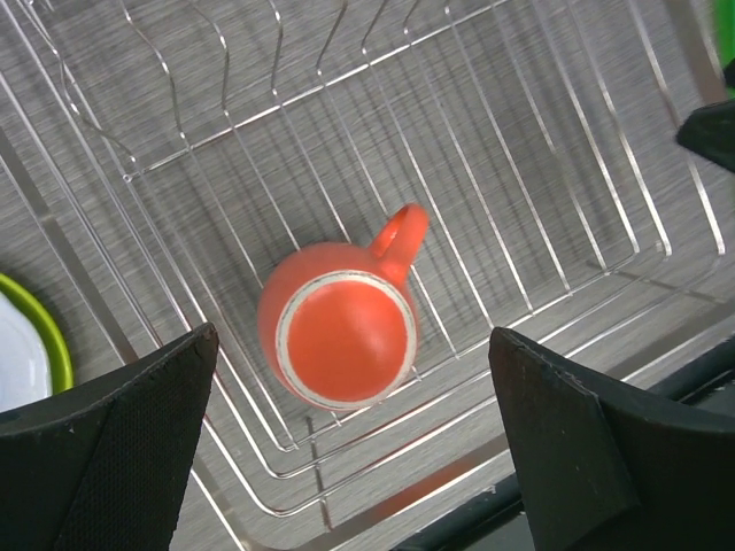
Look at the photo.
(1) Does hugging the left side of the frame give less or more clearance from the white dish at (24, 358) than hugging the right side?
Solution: less
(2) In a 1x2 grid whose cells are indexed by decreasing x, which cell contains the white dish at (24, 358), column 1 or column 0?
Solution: column 1
